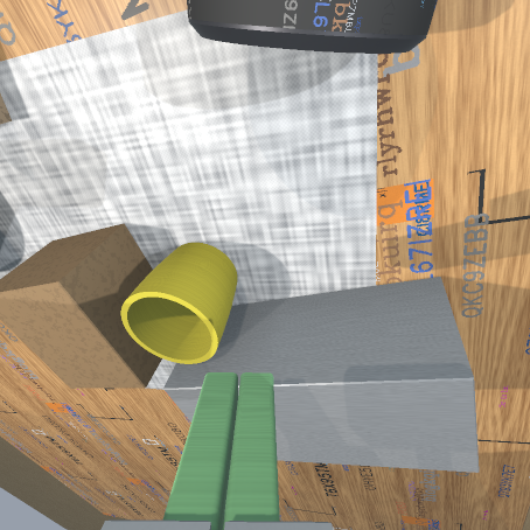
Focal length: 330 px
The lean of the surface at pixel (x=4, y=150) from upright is 90°.
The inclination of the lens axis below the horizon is 52°.
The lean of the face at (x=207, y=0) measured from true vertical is 53°.
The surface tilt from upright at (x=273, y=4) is 82°.
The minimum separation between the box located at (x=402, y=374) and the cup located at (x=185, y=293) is 4 millimeters.
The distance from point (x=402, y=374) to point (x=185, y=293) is 129 millimeters.
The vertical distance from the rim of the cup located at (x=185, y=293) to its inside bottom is 55 millimeters.
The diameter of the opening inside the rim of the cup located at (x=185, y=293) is 58 millimeters.
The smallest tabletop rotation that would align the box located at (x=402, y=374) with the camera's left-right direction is 21°.
